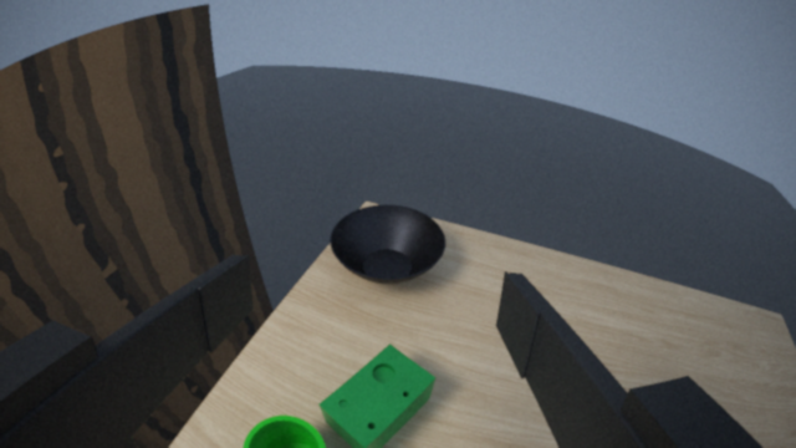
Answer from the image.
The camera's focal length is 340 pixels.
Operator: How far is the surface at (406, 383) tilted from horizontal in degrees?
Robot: 0°
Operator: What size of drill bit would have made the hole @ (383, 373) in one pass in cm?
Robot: 2 cm
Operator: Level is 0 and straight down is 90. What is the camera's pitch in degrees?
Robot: 37°
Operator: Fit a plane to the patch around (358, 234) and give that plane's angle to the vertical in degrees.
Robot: 40°
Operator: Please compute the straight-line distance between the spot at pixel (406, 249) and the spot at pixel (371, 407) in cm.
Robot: 26 cm
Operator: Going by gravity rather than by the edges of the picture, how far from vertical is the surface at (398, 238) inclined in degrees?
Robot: 43°
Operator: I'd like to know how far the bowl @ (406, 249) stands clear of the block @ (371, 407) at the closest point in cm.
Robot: 8 cm
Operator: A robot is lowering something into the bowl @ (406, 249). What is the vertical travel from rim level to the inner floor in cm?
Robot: 5 cm
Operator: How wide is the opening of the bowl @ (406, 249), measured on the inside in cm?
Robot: 14 cm
